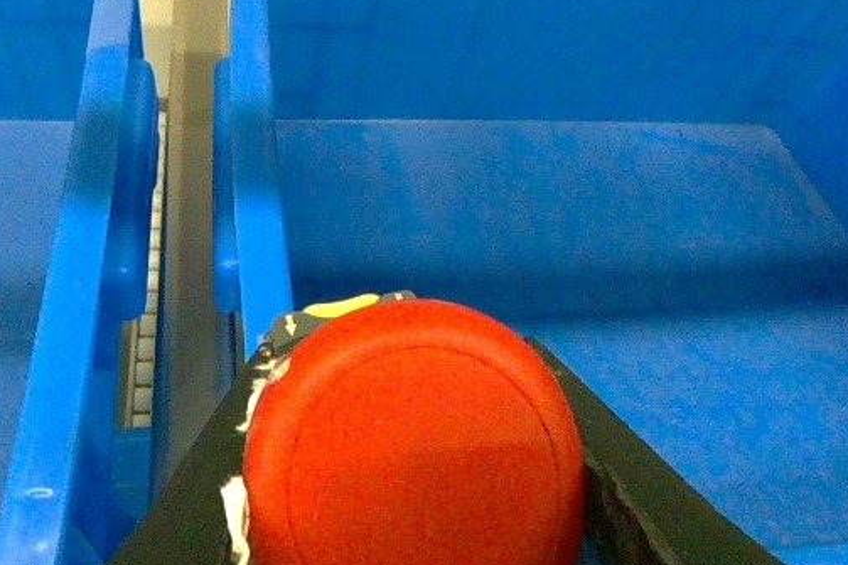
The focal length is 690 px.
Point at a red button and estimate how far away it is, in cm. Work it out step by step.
Location: (410, 457)
Edge pixels: (245, 449), (582, 449)
Size in the image = 582 − 245 = 337 px
Actual size ≈ 3.4 cm
Depth = focal length × actual size / size in the image = 690 × 3.4 / 337 = 7.0 cm
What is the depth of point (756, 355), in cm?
40.2
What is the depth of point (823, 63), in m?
0.466
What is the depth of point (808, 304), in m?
0.429
